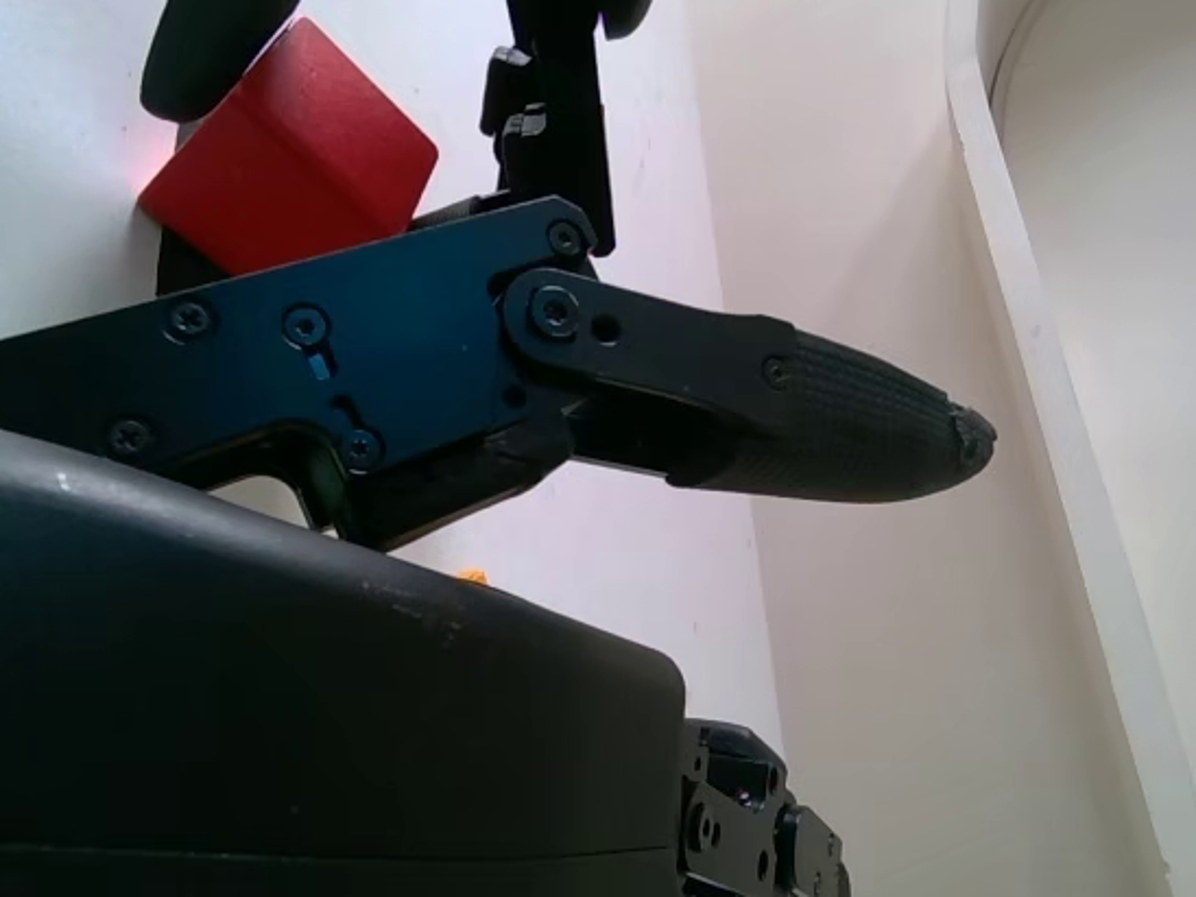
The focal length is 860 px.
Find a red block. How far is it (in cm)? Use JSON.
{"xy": [306, 164], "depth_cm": 19.4}
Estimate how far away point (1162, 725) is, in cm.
58.1
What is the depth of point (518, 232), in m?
0.094
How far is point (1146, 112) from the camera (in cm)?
79.4
